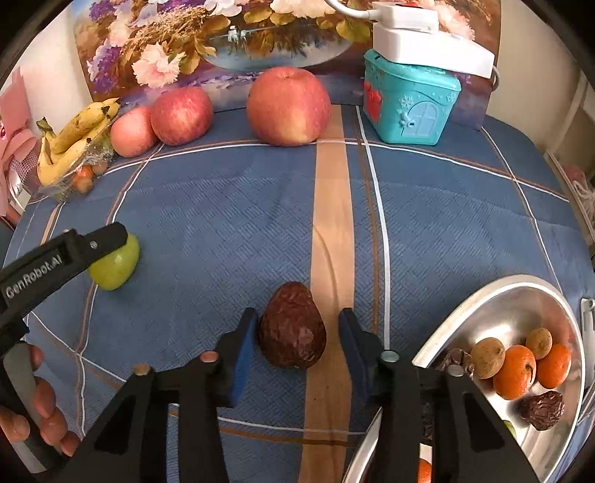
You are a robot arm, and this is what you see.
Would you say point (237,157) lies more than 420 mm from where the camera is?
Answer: No
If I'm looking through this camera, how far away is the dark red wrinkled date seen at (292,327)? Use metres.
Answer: About 0.102 m
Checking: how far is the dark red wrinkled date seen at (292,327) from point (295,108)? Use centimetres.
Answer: About 15.6 cm
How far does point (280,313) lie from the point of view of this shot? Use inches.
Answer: About 4.2 in
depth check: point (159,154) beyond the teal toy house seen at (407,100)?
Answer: Yes
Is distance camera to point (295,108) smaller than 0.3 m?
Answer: Yes
